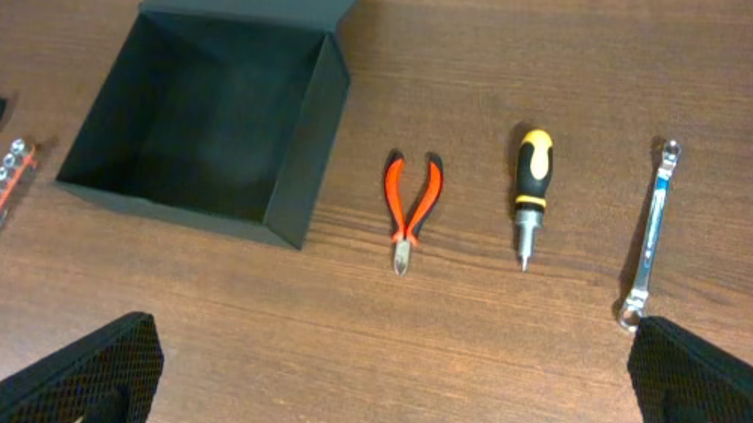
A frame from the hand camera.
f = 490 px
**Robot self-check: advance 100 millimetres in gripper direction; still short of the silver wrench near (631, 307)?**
Yes

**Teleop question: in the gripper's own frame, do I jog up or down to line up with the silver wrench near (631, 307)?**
In the gripper frame, the vertical direction toward the silver wrench near (631, 307) is down.

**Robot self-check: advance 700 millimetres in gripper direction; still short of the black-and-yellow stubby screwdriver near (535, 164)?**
No

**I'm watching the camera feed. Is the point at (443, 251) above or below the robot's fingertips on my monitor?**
The point at (443, 251) appears above the robot's fingertips in the 2D image.

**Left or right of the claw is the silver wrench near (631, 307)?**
Right, as far as I can tell.

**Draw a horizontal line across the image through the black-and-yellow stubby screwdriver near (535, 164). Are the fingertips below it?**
Yes.

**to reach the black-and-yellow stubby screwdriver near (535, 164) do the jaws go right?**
Yes

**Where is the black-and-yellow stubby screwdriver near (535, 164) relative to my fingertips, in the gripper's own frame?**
Shift 116 millimetres right, 103 millimetres down and 303 millimetres forward.

